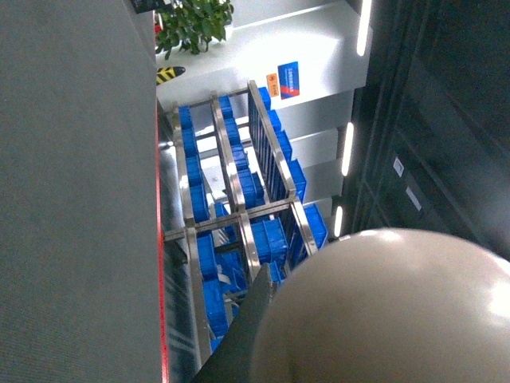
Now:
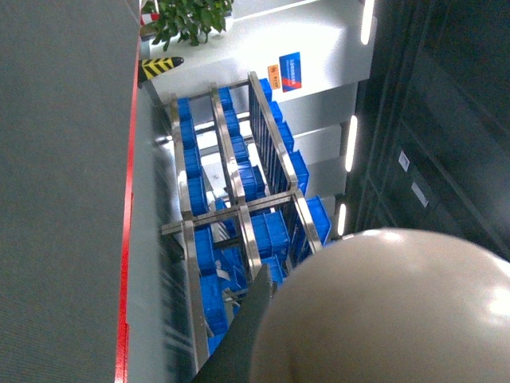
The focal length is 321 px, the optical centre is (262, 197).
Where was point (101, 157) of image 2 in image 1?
[142, 208]
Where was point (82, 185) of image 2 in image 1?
[134, 236]
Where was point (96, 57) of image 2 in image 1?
[132, 119]
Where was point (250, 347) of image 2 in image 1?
on the gripper
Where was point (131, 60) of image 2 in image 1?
[153, 106]
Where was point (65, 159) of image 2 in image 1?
[124, 219]
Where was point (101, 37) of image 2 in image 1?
[134, 97]
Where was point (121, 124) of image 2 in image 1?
[151, 172]
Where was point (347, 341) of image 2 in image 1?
on the gripper
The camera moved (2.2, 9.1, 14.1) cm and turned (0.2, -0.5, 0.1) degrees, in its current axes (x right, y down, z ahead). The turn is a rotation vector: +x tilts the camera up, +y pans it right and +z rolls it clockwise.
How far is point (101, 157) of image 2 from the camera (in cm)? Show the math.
Match in image 1: (142, 208)
Lens distortion: small
Corrected for the turn = (142, 208) rotated by (-0.2, 0.5, -0.1) degrees = (145, 209)
Parallax in y = 209 - 157 = 52 px
Pixels from centre = 209 - 197 = 12 px
Depth = (focal length * move down - pixels from centre * move ahead) / parallax = (321 * 9.1 - 12 * 14.1) / 52 = (2921.1 - 169.2) / 52 = 2751.9 / 52 = 52.9 cm
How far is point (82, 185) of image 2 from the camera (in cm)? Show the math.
Match in image 1: (134, 236)
Lens distortion: small
Corrected for the turn = (134, 236) rotated by (-0.2, 0.5, -0.1) degrees = (137, 237)
Parallax in x = 137 - 82 = 55 px
Pixels from centre = 137 - 262 = -125 px
Depth = (focal length * move right - pixels from centre * move ahead) / parallax = (321 * 2.2 - (-125) * 14.1) / 55 = (706.2 - (-1762.5)) / 55 = 2468.7 / 55 = 44.9 cm
